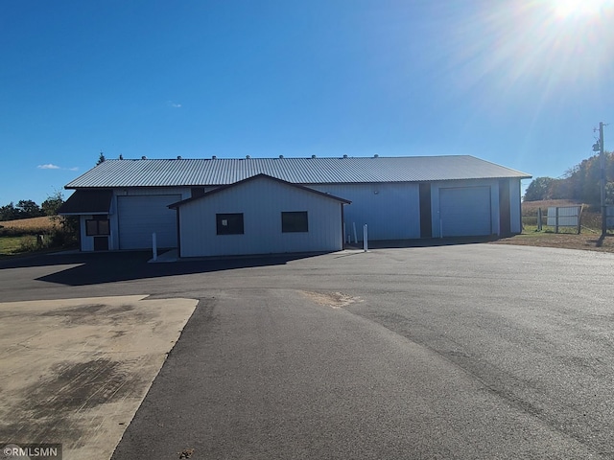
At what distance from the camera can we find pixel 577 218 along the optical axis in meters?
31.6

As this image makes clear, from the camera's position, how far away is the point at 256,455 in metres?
3.56

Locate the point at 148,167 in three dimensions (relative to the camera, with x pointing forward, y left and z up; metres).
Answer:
(34.91, 12.23, 4.84)

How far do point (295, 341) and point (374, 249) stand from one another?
18.1 meters

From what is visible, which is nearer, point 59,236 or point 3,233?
point 59,236

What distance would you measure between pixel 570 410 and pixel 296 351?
3.32 metres

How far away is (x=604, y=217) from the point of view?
29875mm

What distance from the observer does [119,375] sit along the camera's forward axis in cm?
566

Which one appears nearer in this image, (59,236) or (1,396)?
(1,396)

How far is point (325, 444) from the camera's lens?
12.1 feet

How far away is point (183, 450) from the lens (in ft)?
12.1

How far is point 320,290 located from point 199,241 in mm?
13236

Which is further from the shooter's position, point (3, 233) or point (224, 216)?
point (3, 233)

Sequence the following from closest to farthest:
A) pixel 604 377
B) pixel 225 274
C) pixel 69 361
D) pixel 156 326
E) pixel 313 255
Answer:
pixel 604 377
pixel 69 361
pixel 156 326
pixel 225 274
pixel 313 255

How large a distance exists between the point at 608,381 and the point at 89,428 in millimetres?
5226

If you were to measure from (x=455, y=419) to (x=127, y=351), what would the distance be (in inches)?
188

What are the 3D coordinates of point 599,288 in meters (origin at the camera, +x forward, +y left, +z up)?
(10.41, -6.71, -1.36)

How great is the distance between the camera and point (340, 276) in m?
14.4

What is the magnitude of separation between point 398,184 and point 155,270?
1971 cm

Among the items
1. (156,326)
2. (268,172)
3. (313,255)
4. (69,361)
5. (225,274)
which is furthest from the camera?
(268,172)

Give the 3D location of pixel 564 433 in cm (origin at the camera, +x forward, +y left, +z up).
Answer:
(371, -211, -167)

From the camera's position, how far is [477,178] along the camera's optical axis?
32844 mm

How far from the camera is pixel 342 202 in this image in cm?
2480
